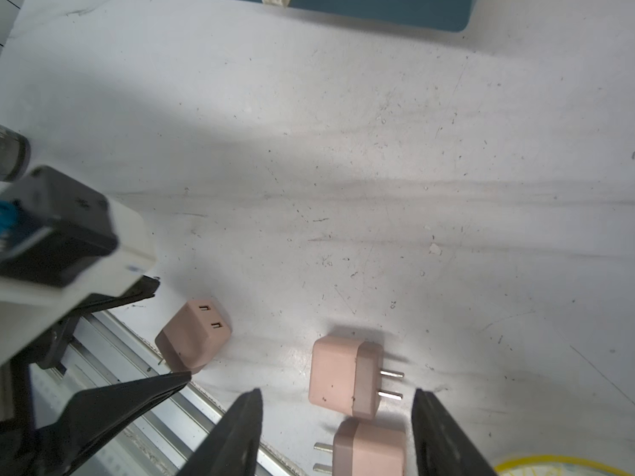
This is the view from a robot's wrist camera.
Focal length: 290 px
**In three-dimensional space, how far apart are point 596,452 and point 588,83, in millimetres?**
215 mm

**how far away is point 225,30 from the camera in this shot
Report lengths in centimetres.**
30.0 cm

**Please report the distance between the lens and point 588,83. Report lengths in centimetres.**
18.0 cm

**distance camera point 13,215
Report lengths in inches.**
4.1 in

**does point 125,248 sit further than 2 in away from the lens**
Yes

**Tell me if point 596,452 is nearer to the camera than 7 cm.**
No

